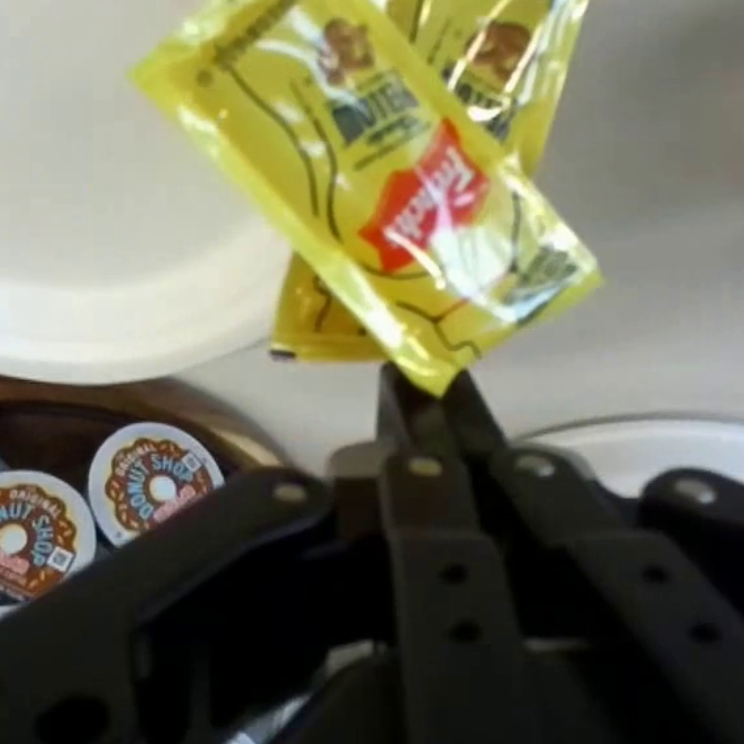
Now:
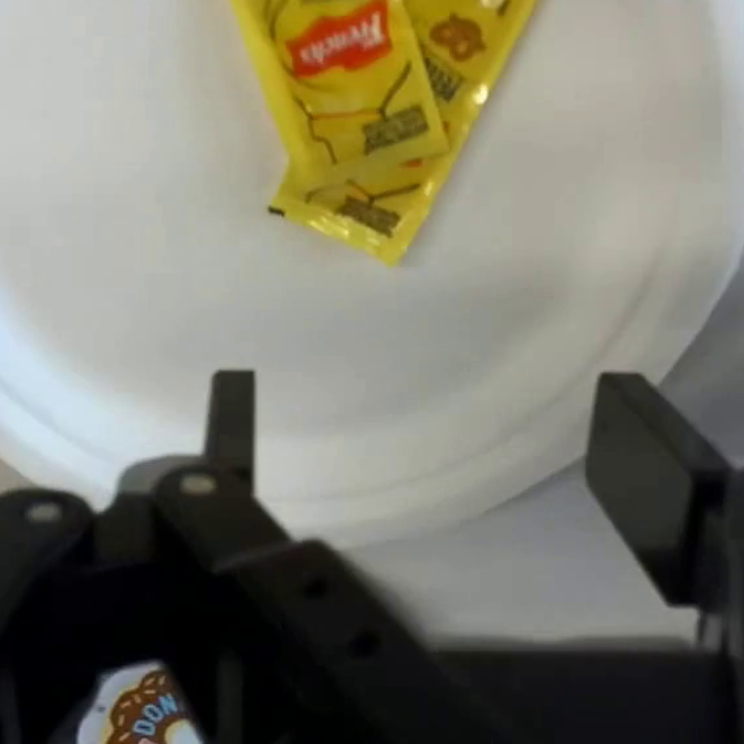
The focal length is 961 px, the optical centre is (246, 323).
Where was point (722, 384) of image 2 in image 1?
hidden
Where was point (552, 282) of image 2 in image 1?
hidden
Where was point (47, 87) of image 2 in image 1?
out of view
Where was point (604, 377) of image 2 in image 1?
moved
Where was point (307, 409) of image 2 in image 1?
[109, 253]
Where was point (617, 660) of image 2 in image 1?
on the gripper
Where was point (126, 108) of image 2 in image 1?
out of view
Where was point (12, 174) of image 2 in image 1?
out of view
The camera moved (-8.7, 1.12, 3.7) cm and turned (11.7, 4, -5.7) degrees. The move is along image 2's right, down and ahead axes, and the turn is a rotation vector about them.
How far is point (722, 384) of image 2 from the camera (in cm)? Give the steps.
Same point in image 1: hidden, so can't triangulate
Estimated depth ≈ 27.4 cm
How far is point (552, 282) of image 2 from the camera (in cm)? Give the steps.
Same point in image 1: hidden, so can't triangulate
Estimated depth ≈ 25.6 cm
